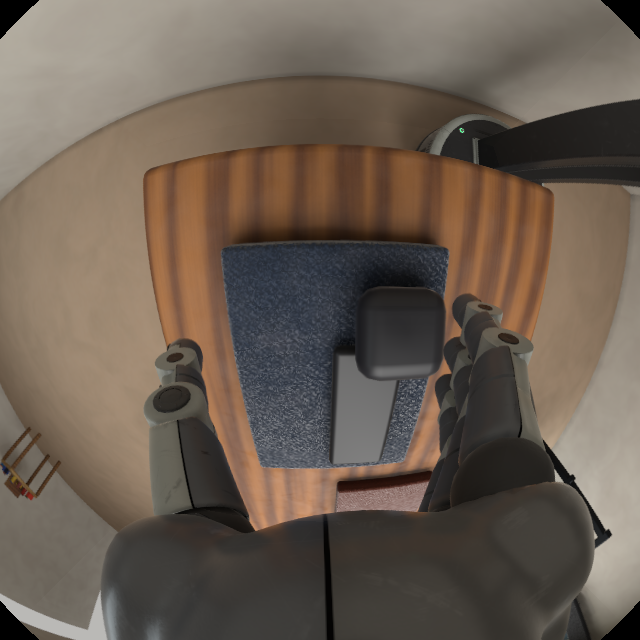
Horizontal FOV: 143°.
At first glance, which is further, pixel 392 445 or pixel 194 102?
pixel 194 102

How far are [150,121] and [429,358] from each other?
1426 millimetres

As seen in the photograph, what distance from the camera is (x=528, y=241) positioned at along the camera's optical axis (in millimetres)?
265

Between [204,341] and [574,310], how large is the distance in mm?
2123

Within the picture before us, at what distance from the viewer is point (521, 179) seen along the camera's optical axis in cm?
23.6

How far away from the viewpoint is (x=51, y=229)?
0.890m

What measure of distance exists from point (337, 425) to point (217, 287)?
0.223 meters

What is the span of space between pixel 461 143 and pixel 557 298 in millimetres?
1233

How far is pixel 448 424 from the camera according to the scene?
12.5 centimetres

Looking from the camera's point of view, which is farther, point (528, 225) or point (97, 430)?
point (97, 430)

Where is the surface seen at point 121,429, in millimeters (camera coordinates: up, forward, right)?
(-869, 1477, -1576)

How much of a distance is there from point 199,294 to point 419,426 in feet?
1.264

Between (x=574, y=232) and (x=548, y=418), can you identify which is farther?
(x=548, y=418)

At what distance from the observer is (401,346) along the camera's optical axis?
0.215 meters

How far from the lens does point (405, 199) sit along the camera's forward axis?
251 mm

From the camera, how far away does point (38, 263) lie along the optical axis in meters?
0.956

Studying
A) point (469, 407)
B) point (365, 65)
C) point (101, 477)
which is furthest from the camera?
point (101, 477)

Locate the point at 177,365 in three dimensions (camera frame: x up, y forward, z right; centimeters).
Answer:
(-2.4, 11.8, -7.4)

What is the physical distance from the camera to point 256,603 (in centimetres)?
1.4

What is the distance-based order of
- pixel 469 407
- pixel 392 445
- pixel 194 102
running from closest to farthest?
pixel 469 407 → pixel 392 445 → pixel 194 102

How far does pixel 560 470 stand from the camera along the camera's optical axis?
91.5cm

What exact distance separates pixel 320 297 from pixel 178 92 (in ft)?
4.094

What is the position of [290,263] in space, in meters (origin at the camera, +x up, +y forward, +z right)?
(0.055, 0.243, -0.029)
